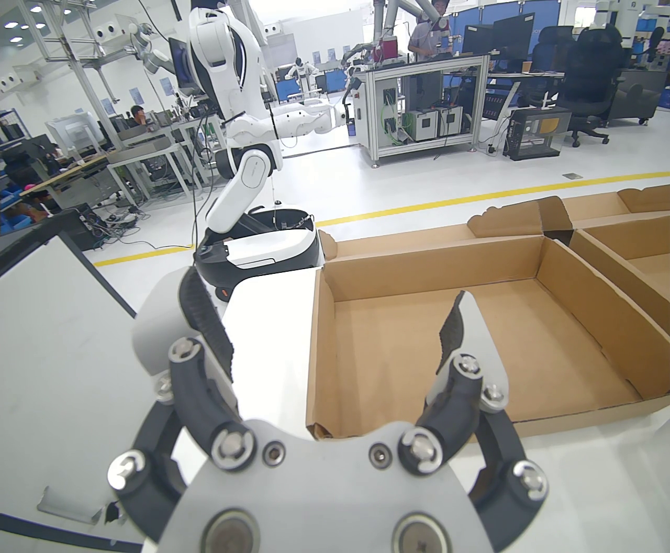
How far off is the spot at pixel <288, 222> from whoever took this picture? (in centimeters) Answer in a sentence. From the viewpoint of this photo, the spot at pixel <288, 222> is 162.7 centimeters away.
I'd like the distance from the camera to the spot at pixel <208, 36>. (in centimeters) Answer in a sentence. The distance between the lens and the spot at pixel <208, 36> is 78.0 centimeters.
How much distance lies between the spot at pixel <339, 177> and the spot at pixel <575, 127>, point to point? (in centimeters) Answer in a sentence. The 3D distance between the spot at pixel <339, 177> and the spot at pixel <575, 127> comes to 279.8 centimeters.
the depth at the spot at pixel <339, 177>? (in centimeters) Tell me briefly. The spot at pixel <339, 177> sits 275.0 centimeters from the camera.
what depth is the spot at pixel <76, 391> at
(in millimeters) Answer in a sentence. The z-distance from the camera to the spot at pixel <76, 391> is 361 millimeters.
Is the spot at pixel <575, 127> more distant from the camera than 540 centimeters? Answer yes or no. No.
